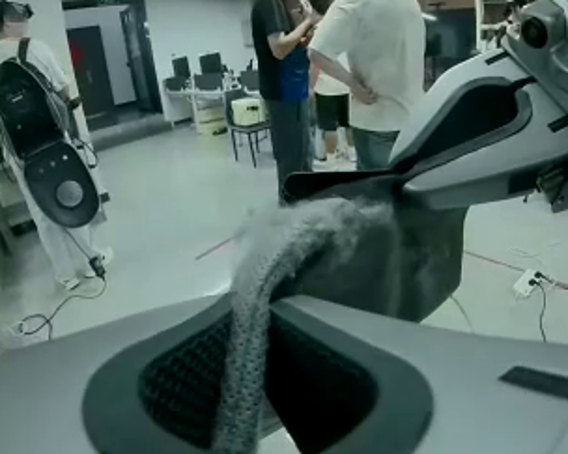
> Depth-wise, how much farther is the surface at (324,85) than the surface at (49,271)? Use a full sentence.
Along the optical axis, the surface at (324,85) is offset behind the surface at (49,271) by 0.81 metres.
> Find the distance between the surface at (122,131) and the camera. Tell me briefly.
The depth of the surface at (122,131) is 4.23 metres.
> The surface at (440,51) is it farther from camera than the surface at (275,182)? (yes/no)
Yes.
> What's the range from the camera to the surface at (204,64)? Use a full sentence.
The estimated depth of the surface at (204,64) from the camera is 3.46 metres.
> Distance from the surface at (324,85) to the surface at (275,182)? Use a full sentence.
The direct distance between the surface at (275,182) and the surface at (324,85) works out to 1.03 metres.
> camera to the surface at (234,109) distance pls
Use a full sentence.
Seen from the camera, the surface at (234,109) lies at a depth of 2.85 metres.
